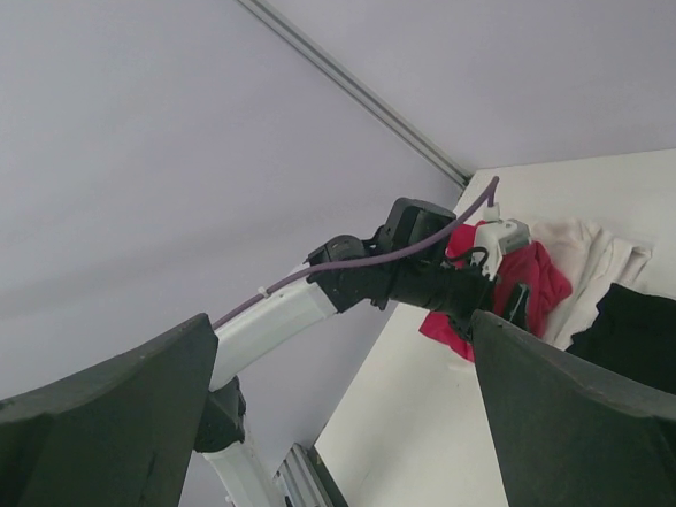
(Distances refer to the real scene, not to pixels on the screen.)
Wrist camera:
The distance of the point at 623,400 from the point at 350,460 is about 823 millimetres.
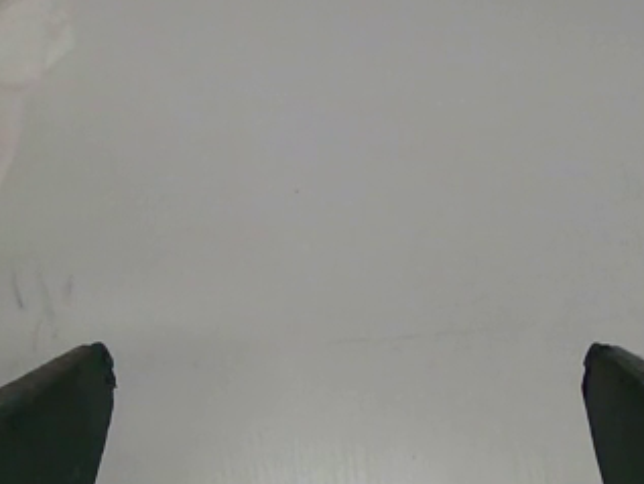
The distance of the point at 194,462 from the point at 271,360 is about 55 millimetres.
